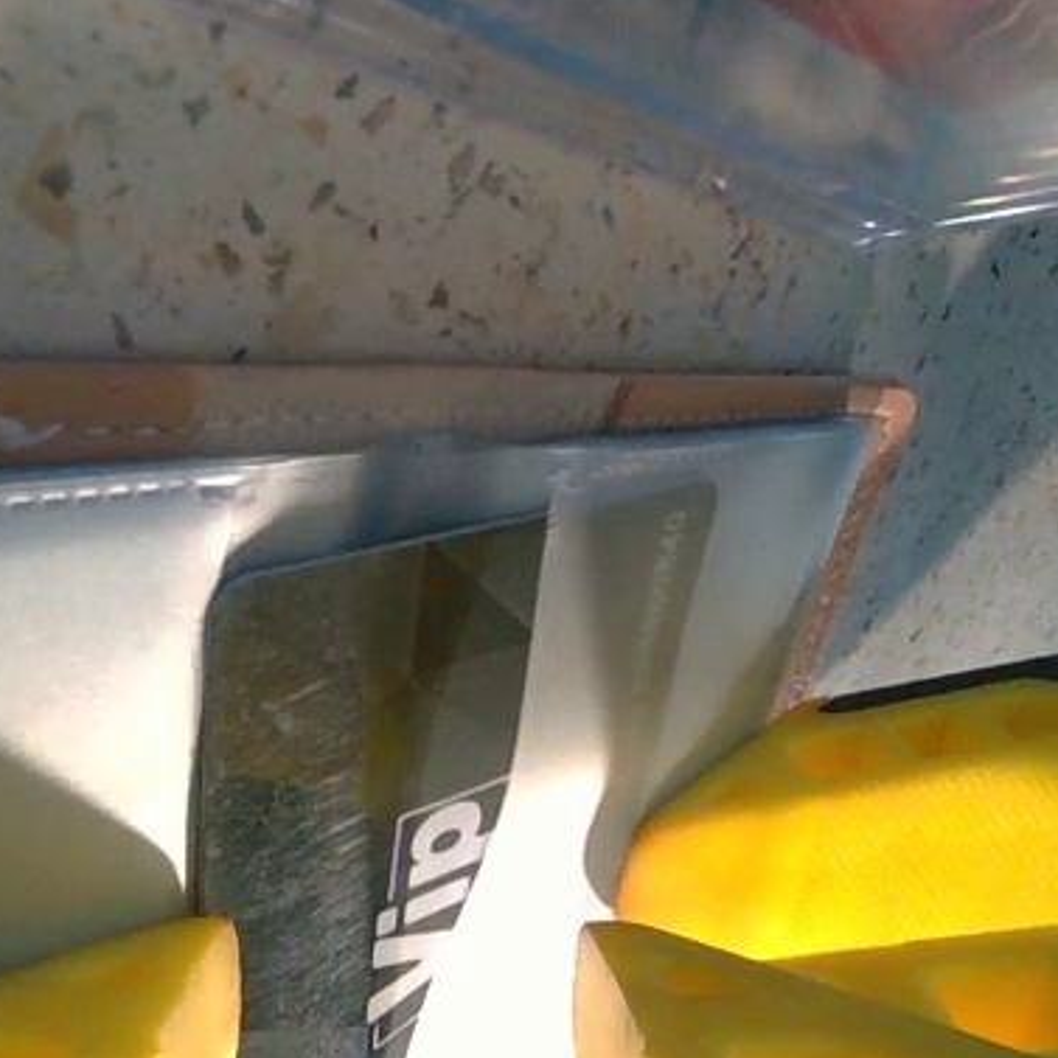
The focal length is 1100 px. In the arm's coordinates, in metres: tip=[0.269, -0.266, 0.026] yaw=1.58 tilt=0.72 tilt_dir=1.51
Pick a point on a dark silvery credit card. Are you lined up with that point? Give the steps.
Dark silvery credit card: pixel (363, 674)
Where the gripper would land, going straight down: (335, 918)
Error right in the picture ≈ 0.003 m
Error up in the picture ≈ 0.025 m
Picture right, in the arm's axes = (cos(yaw), sin(yaw)) = (cos(1.58), sin(1.58)) = (-0.009, 1.000)
Picture up, in the arm's axes = (-sin(yaw), cos(yaw)) = (-1.000, -0.009)
Move = error right × picture right + error up × picture up = 0.003 × (-0.009, 1.000) + 0.025 × (-1.000, -0.009) = (-0.025, 0.003) m
New position = tip + move = (0.269, -0.266) + (-0.025, 0.003) = (0.244, -0.263) m
Distance to move = √((-0.025)² + 0.003²) = 0.025 m
Lined up (within 0.02 m)? 0.025 ≥ 0.02, so no
